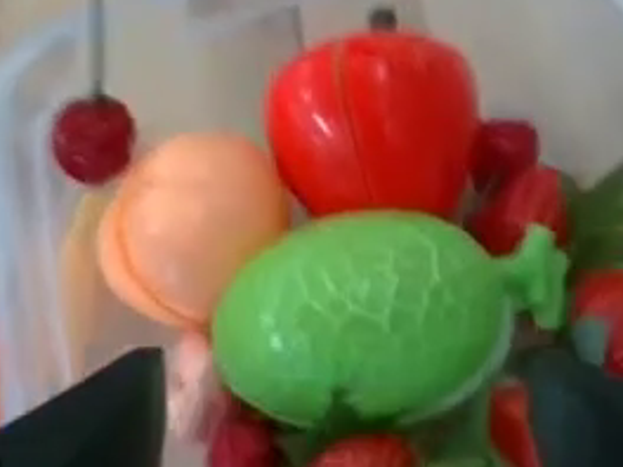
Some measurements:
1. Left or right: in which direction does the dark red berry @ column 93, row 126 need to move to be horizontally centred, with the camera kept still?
right
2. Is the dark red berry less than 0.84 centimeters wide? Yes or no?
no
